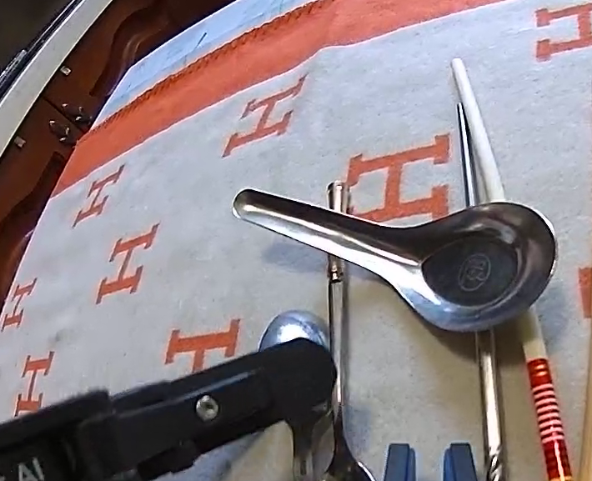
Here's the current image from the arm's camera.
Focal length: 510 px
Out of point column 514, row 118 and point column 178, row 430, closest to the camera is point column 178, row 430.
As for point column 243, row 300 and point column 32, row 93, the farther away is point column 32, row 93.
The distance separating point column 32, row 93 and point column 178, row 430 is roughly 602 millimeters.
